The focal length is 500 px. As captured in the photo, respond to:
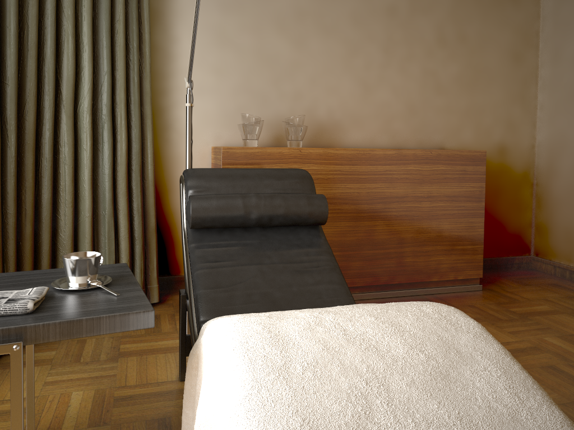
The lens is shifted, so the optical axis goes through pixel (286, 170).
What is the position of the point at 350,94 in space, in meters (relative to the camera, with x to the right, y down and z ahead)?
(0.42, -0.51, 3.32)

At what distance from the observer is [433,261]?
305cm

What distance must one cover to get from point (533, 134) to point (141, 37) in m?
2.90

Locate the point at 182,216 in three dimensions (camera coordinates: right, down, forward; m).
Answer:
(-0.45, 0.20, 2.12)

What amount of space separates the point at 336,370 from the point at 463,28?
3.19 metres

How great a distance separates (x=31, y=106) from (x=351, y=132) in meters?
1.94

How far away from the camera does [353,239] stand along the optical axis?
2891 mm

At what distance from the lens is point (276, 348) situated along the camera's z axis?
38.0 inches

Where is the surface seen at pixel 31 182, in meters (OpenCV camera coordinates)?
(-1.13, 0.05, 2.20)

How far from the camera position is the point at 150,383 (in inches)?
73.3

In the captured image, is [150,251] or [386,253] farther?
[386,253]

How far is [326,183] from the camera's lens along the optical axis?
2828 millimetres

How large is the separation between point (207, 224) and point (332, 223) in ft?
3.65

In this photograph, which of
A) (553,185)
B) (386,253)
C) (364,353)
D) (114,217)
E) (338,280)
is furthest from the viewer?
(553,185)

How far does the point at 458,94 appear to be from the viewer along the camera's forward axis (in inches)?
140

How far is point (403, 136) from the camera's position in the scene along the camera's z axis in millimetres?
3444

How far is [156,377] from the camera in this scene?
75.1 inches

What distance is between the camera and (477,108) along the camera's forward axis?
11.8 feet

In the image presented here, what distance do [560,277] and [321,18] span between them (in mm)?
2481

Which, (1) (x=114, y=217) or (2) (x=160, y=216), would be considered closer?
(1) (x=114, y=217)

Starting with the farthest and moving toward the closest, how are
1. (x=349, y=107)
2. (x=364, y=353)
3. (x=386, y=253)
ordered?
(x=349, y=107)
(x=386, y=253)
(x=364, y=353)

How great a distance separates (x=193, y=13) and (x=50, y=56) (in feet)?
3.32

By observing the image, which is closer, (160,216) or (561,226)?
(160,216)
